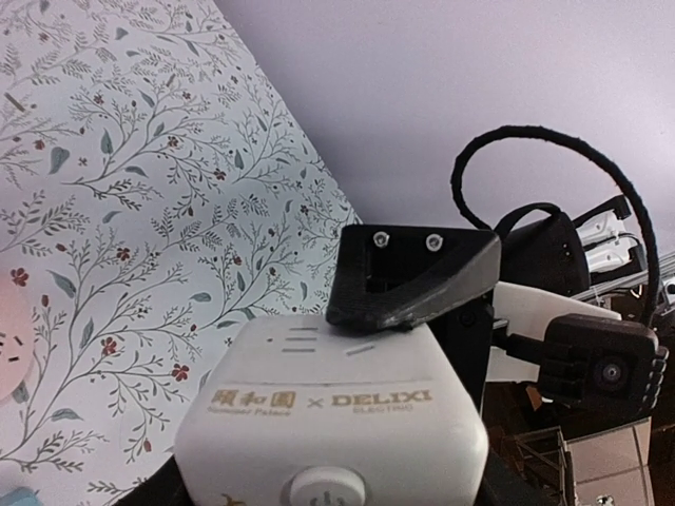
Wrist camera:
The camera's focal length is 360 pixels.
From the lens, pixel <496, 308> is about sixteen centimetres away.
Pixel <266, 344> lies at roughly eight centimetres from the camera.
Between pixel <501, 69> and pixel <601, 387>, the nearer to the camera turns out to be pixel <601, 387>.
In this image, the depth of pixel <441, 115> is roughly sixty-two centimetres.
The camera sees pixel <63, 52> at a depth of twenty-nine centimetres.
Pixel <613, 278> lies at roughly thirty-two centimetres from the camera.
